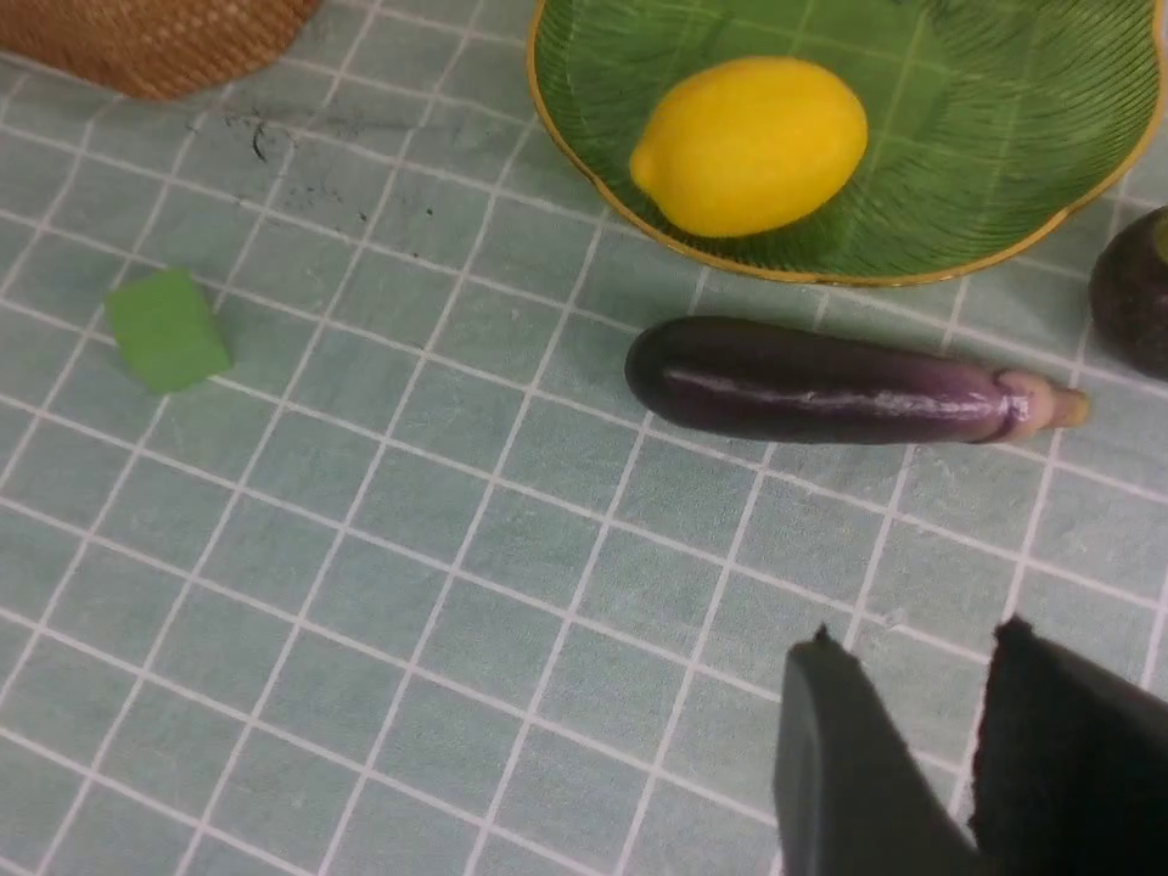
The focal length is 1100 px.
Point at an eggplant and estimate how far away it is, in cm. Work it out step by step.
Pixel: (741, 378)
Opposite edges: (626, 358), (1036, 431)
Size in the image = sqrt((1036 - 626)^2 + (431 - 358)^2) = 416 px
True size ≈ 15.1 cm
Distance = focal length * true size / size in the image = 1100 * 15.1 / 416 = 39.9 cm
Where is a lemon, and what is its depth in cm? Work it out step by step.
Pixel: (747, 153)
Opposite edges: (637, 186), (860, 105)
Size in the image = sqrt((860 - 637)^2 + (186 - 105)^2) = 237 px
True size ≈ 8.4 cm
Distance = focal length * true size / size in the image = 1100 * 8.4 / 237 = 39.0 cm
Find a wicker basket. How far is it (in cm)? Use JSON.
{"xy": [157, 50], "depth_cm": 49.1}
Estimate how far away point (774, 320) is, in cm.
44.4
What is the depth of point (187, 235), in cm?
49.6
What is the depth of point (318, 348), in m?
0.468
